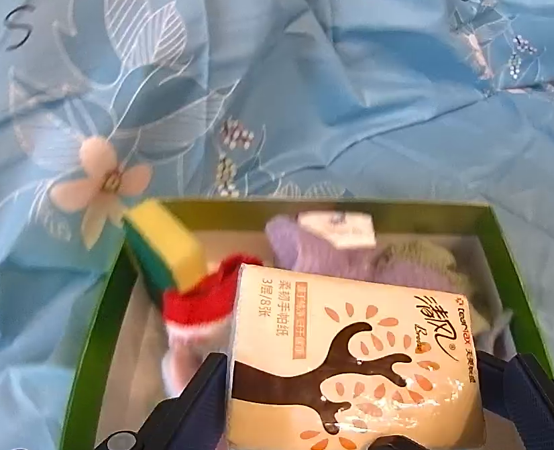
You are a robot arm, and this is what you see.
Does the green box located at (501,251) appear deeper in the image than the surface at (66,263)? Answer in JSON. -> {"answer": false}
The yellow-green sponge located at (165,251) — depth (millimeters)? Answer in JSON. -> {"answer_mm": 237}
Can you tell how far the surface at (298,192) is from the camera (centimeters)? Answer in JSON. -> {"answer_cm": 41.9}
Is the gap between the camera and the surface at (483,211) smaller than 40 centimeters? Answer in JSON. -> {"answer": true}
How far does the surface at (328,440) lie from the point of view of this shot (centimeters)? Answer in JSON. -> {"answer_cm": 9.5}
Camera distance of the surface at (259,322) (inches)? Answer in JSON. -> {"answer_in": 4.4}
